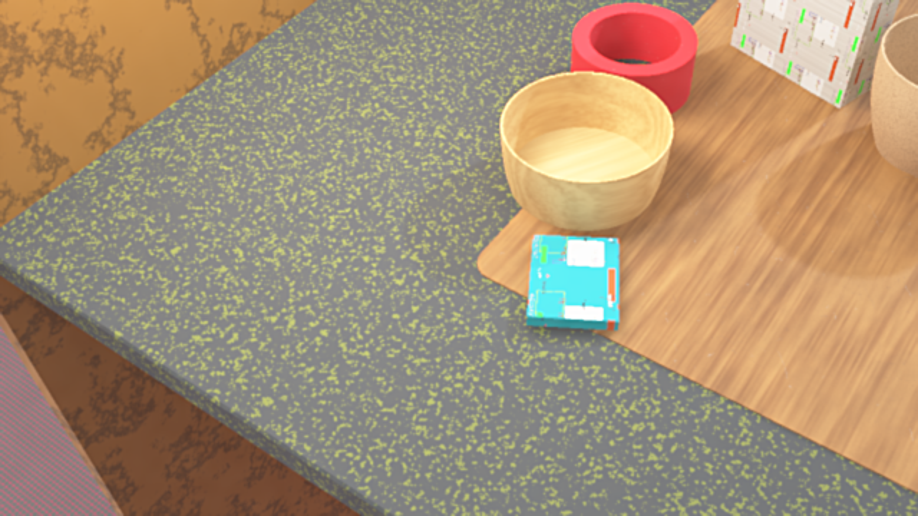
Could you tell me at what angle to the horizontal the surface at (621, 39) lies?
90 degrees
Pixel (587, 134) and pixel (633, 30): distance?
11.9 cm
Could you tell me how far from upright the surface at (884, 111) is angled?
9 degrees
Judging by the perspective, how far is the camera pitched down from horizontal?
47 degrees
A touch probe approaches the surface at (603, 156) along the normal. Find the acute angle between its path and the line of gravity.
0 degrees
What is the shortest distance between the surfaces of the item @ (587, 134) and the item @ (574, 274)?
1.4 cm
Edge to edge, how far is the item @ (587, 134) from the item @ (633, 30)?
1.3 cm
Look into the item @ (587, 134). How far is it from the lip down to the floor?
5.1 cm
